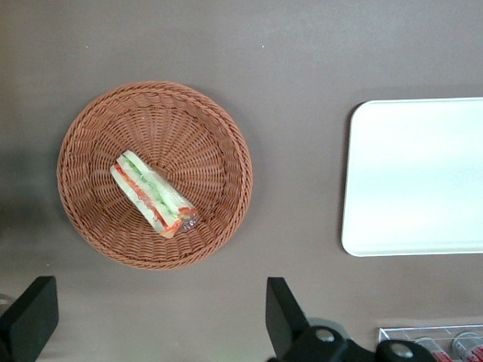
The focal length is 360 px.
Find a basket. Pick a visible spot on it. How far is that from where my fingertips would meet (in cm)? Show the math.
Where the fingertips would meet: pixel (164, 282), depth ≈ 16.3 cm
Basket: pixel (179, 131), depth ≈ 55.3 cm
Forward = object depth − fingertip depth = 55.3 − 16.3 = 39.0 cm
Right of the fingertips ≈ -0.5 cm
Down from the fingertips ≈ -10.9 cm
Straight-line distance = √(forward² + right² + down²) = √(39.0² + (-0.5)² + (-10.9)²) = 40.5 cm
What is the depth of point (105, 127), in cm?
55.4
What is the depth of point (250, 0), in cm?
52.2
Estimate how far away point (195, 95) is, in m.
0.50
